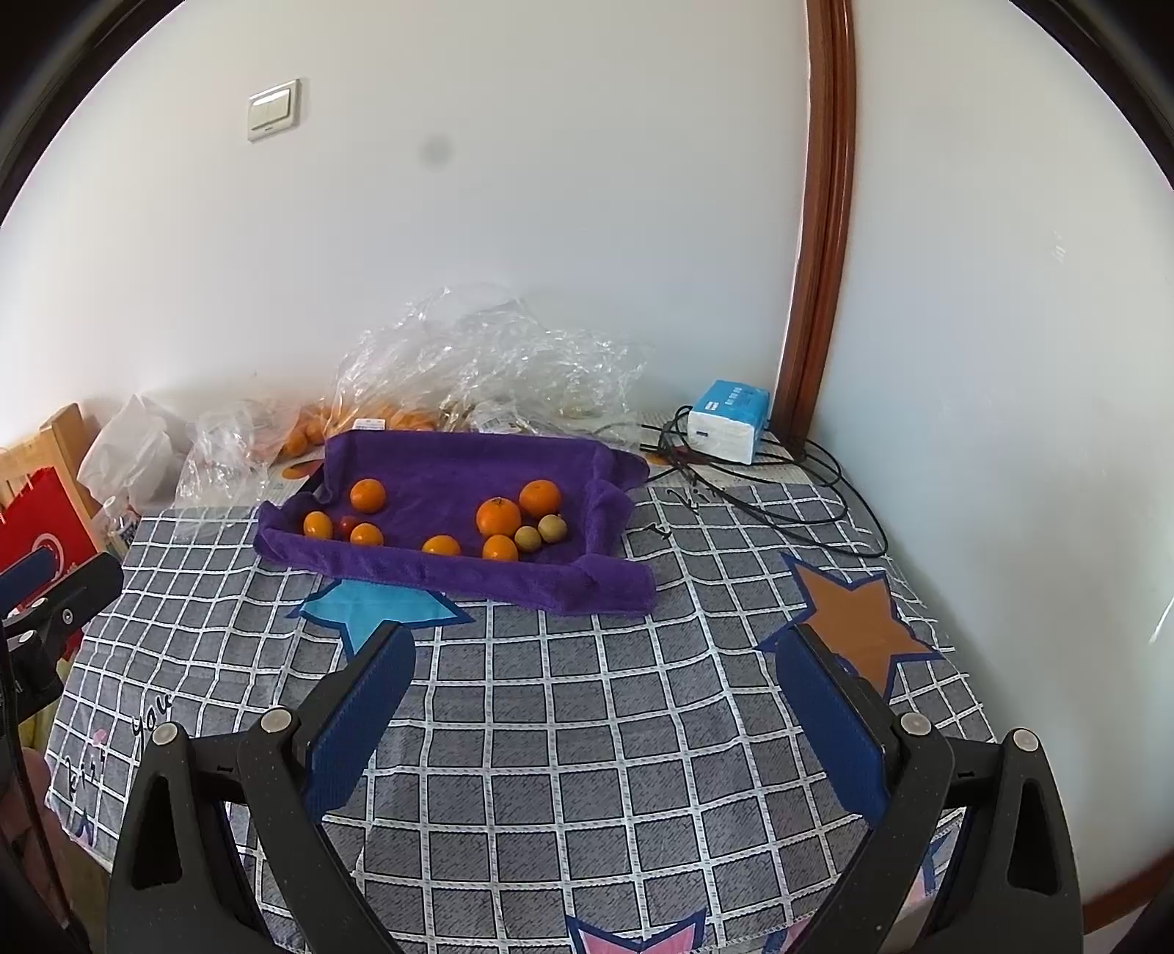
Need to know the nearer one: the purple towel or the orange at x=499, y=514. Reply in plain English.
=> Going with the orange.
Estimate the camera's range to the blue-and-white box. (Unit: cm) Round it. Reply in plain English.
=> 54 centimeters or so.
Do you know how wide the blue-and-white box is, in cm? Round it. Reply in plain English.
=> Somewhere near 9 centimeters.
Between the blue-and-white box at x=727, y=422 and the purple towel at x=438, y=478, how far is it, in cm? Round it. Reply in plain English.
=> It's about 35 centimeters.
